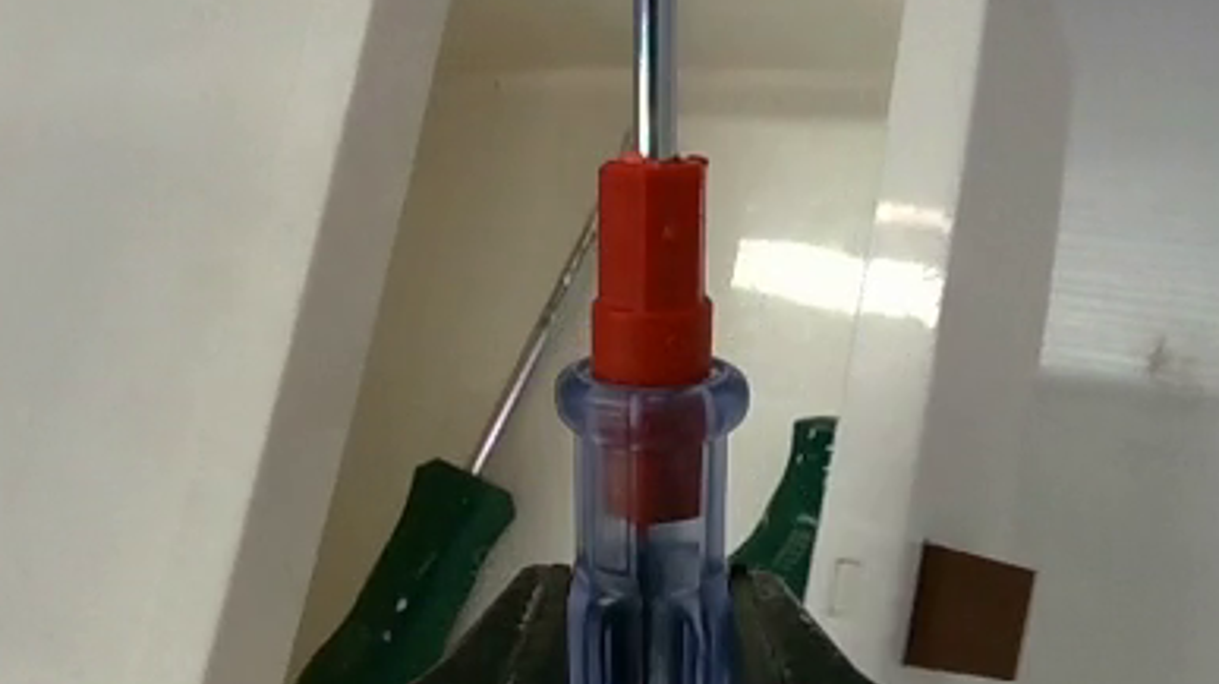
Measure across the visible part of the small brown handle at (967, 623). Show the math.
True size ~ 2.0 cm
Edge pixels: (958, 672), (980, 554)
Size in the image = sqrt((980 - 958)**2 + (672 - 554)**2) = 120 px
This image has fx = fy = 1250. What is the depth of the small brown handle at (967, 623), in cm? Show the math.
Distance = focal length * true size / size in the image = 1250 * 2.0 / 120 = 20.8 cm
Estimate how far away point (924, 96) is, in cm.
18.9
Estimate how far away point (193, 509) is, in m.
0.223
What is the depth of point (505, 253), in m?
0.282
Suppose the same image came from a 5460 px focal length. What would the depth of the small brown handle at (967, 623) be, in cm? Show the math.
Distance = focal length * true size / size in the image = 5460 * 2.0 / 120 = 91.0 cm
